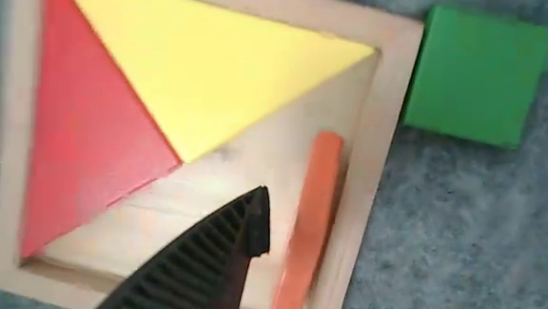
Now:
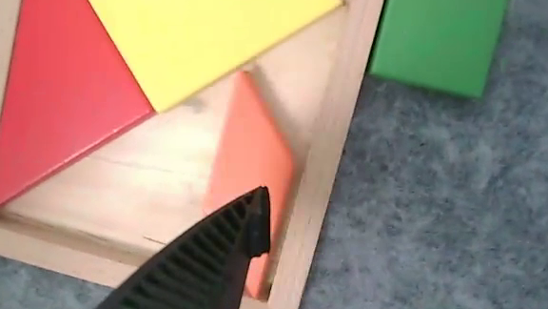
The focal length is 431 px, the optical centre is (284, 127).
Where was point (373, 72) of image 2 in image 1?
[406, 120]
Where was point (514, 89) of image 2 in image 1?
out of view
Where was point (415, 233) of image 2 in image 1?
[442, 276]
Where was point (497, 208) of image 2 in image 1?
[526, 253]
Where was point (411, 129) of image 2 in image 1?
[441, 176]
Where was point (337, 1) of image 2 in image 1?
[369, 49]
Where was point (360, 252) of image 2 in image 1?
[387, 293]
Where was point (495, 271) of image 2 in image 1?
out of view
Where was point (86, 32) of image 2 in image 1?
[105, 81]
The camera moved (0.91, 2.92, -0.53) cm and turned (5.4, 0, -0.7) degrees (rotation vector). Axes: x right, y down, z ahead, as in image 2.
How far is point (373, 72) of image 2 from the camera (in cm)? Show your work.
Match in image 1: (406, 120)
Lens distortion: small
Corrected for the turn = (406, 120) rotated by (-5.4, 0, 0.7) degrees = (406, 162)
Disparity in y = 162 - 72 = 90 px
Pixels from centre = 162 - 127 = 35 px
Depth = (focal length · move down - pixels from centre · move ahead) / disparity = (431 · 2.92 - 35 · (-0.53)) / 90 = (1258.52 - (-18.55)) / 90 = 1277.07 / 90 = 14.2 cm
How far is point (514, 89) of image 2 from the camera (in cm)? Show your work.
Match in image 1: out of view, so can't triangulate
Estimated depth ≈ 14.2 cm
